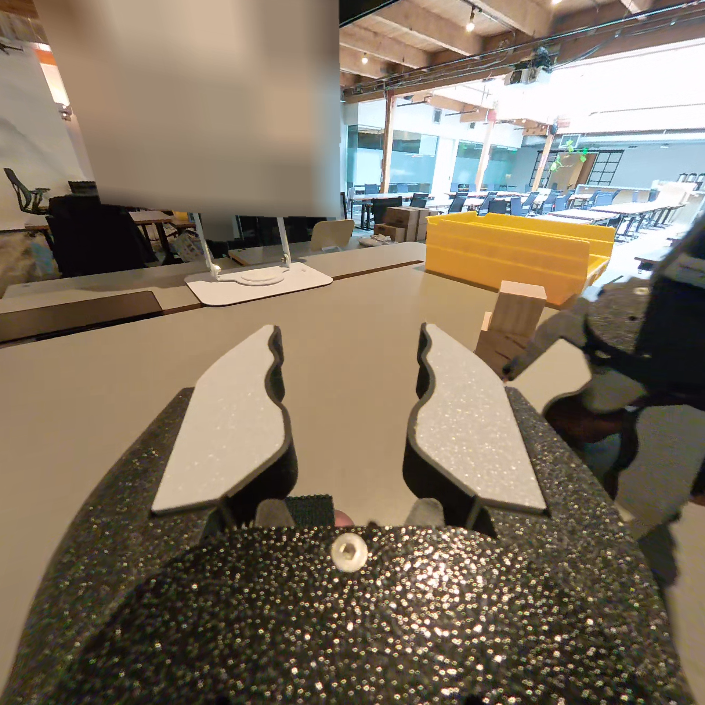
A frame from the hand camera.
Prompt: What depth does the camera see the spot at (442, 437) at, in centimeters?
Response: About 7.6 centimeters

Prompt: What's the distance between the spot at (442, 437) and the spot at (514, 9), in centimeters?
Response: About 661.6 centimeters

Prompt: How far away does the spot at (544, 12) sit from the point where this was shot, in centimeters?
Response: About 438.2 centimeters

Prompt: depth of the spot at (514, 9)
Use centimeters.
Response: About 409.2 centimeters

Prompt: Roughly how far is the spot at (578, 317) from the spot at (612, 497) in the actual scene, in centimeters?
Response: About 10.0 centimeters

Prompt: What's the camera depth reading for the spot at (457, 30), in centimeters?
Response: About 492.8 centimeters

